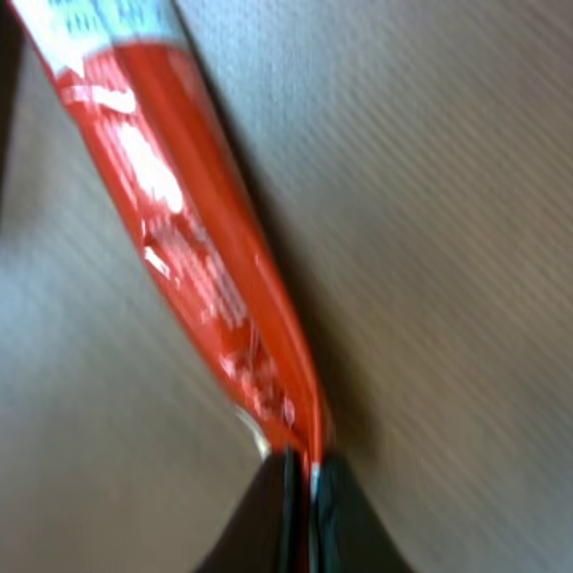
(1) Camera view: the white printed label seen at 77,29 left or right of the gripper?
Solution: Should be left.
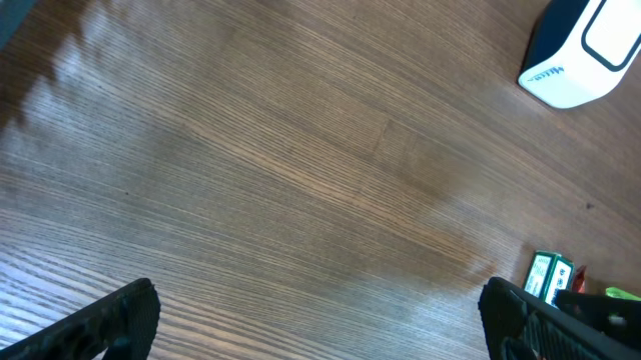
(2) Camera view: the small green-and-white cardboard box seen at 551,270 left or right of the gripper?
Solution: Should be right.
